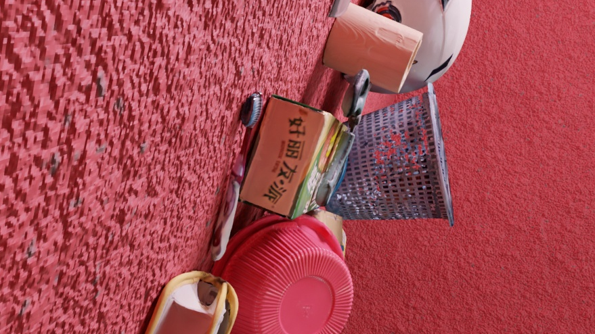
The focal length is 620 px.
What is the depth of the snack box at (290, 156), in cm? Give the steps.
Opposite edges: (314, 108), (279, 214)
Physical size parallel to the image plane ≈ 13.0 cm
Size in the image = √((314 - 279)² + (214 - 108)²) = 112 px
Depth = focal length × physical size / size in the image = 620 × 13.0 / 112 = 72.0 cm
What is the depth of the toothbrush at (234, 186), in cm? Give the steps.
Opposite edges: (256, 91), (212, 260)
Physical size parallel to the image plane ≈ 16.2 cm
Size in the image = √((256 - 212)² + (260 - 91)²) = 175 px
Depth = focal length × physical size / size in the image = 620 × 16.2 / 175 = 57.4 cm
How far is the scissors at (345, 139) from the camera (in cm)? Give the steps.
Opposite edges: (364, 69), (323, 206)
Physical size parallel to the image plane ≈ 16.2 cm
Size in the image = √((364 - 323)² + (206 - 69)²) = 143 px
Depth = focal length × physical size / size in the image = 620 × 16.2 / 143 = 70.2 cm
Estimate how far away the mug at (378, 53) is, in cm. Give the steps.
Opposite edges: (329, 32), (410, 67)
Physical size parallel to the image plane ≈ 11.4 cm
Size in the image = √((410 - 329)² + (67 - 32)²) = 88 px
Depth = focal length × physical size / size in the image = 620 × 11.4 / 88 = 80.3 cm
